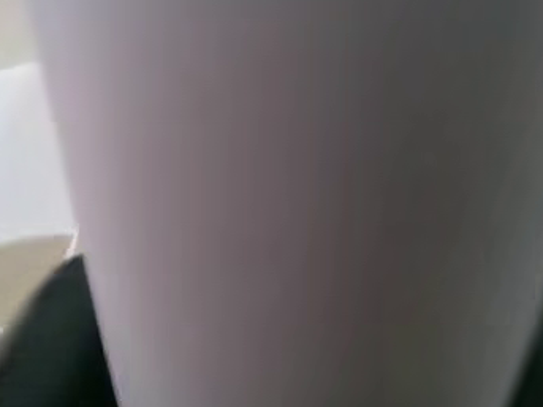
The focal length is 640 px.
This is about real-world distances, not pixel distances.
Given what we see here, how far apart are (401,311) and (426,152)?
0.015 meters

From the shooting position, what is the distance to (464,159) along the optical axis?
47 mm

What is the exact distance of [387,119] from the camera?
4.5 cm

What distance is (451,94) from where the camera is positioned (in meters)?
0.044

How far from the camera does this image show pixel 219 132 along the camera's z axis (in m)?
0.047

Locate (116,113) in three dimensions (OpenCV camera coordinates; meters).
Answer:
(-0.012, -0.007, 0.050)

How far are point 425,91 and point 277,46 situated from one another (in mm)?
10

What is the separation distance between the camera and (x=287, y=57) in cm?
4.3

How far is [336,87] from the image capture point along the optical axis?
1.72 inches

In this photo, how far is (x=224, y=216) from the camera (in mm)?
50

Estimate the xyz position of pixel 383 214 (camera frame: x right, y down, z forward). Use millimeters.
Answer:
(9, 1, 48)

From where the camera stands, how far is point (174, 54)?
0.044 m

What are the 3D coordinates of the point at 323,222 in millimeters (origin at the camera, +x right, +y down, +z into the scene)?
(4, 1, 49)

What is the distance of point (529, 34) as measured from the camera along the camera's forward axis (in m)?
0.043
